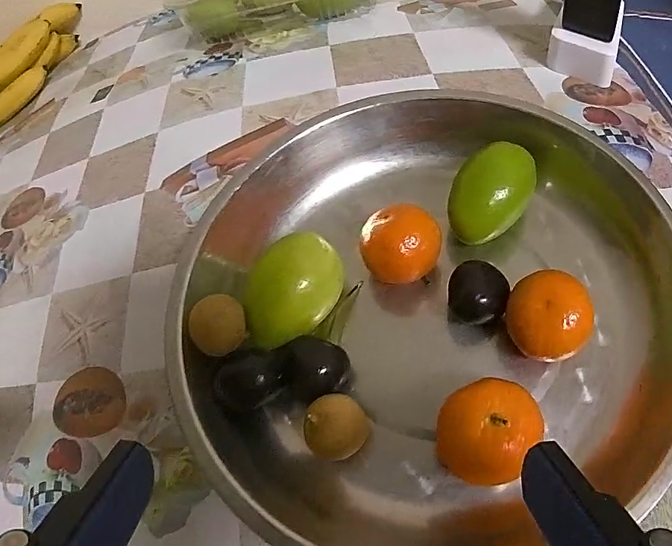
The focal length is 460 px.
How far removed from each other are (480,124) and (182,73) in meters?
0.254

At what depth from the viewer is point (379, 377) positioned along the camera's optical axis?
0.190m

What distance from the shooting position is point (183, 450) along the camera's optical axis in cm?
18.8

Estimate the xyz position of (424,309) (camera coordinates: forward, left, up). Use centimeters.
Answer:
(20.2, -4.0, -1.6)

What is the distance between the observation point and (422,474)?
0.545 feet

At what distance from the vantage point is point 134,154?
30.4cm

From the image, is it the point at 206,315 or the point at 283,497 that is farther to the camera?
the point at 206,315

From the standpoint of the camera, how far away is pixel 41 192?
313mm

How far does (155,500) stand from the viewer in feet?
0.583

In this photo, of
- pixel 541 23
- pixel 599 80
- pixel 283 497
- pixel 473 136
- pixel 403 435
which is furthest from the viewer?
pixel 541 23

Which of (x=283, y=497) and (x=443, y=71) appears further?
(x=443, y=71)

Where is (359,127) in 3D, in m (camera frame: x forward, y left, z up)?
(0.236, -0.012, 0.078)

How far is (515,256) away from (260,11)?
287mm

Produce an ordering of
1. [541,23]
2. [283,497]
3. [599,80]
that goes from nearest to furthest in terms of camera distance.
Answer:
[283,497]
[599,80]
[541,23]

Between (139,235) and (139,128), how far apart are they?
11.1 centimetres

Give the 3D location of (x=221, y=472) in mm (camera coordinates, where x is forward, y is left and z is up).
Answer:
(149, 41, -71)

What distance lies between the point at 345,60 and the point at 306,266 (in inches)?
7.80

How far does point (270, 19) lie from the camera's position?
34.3 centimetres

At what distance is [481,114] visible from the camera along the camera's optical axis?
0.739ft

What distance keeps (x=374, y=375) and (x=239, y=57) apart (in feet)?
0.937

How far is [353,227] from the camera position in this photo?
231 millimetres

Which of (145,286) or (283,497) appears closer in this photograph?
(283,497)

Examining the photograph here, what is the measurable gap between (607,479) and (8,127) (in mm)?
596
